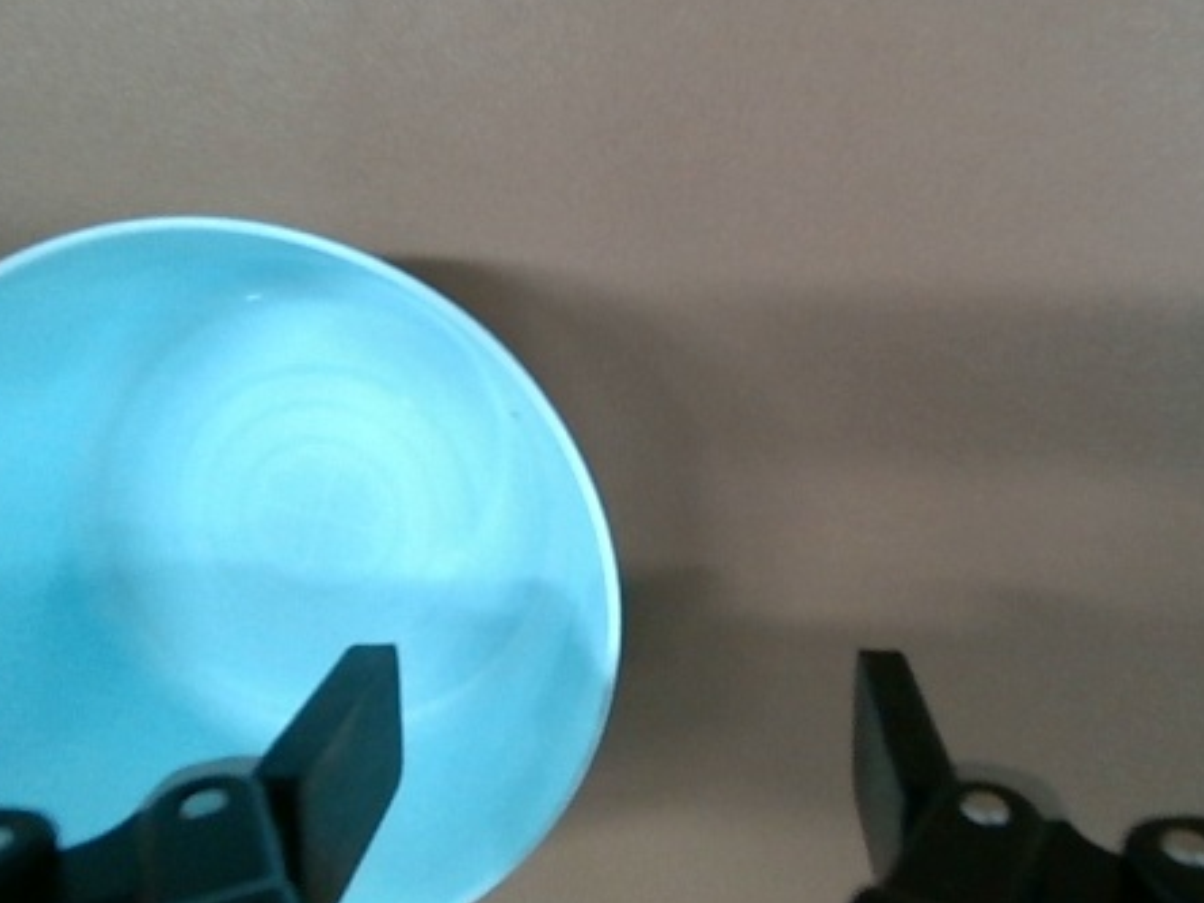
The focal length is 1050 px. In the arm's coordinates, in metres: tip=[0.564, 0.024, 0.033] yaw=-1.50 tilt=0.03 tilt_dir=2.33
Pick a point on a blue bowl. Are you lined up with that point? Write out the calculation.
Blue bowl: at (174, 459)
Spot straight below the gripper: (649, 599)
Error right in the image ≈ -0.085 m
Error up in the image ≈ 0.030 m
Image right, in the arm's axes = (cos(yaw), sin(yaw)) = (cos(-1.50), sin(-1.50)) = (0.071, -0.997)
Image up, in the arm's axes = (-sin(yaw), cos(yaw)) = (0.997, 0.071)
Move = error right * image right + error up * image up = -0.085 * (0.071, -0.997) + 0.030 * (0.997, 0.071) = (0.024, 0.087) m
New position = tip + move = (0.564, 0.024) + (0.024, 0.087) = (0.588, 0.111) m
Length of the move = sqrt(0.024^2 + 0.087^2) = 0.090 m
Lined up (within 0.02 m)? 0.090 >= 0.02, so no
